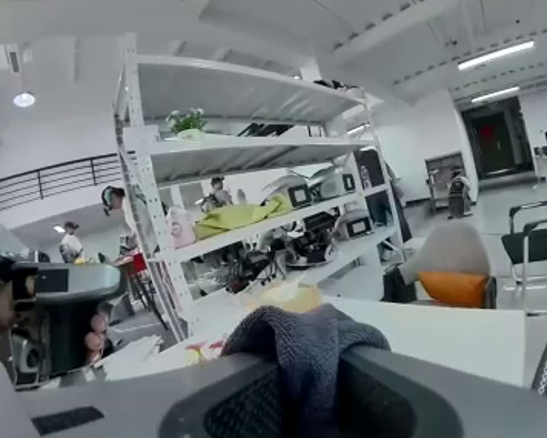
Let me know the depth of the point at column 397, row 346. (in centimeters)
37 centimetres.

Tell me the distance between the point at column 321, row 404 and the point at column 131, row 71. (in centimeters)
120 centimetres.

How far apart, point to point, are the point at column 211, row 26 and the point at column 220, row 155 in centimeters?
132 centimetres.

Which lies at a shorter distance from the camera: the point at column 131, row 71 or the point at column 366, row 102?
The point at column 131, row 71.

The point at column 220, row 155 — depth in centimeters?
129 centimetres.

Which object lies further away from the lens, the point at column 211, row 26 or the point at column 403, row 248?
The point at column 403, row 248.

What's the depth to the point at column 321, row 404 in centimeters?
8 centimetres.

